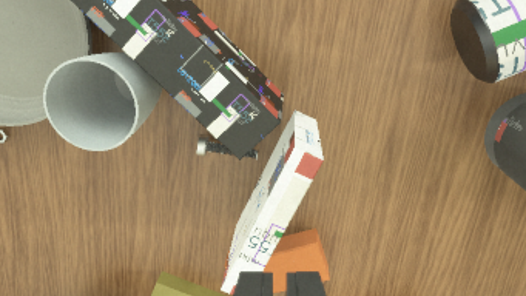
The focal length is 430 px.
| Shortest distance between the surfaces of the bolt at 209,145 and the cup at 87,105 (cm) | 3.6 |
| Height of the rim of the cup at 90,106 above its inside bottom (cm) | 7.2 |
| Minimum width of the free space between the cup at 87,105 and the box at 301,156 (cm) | 7.9 |
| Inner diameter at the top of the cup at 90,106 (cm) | 4.6 |
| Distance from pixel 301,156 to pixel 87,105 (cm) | 13.4 |
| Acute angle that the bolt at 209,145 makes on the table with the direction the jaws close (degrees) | 10 |
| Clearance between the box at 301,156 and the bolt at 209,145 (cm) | 0.9 |
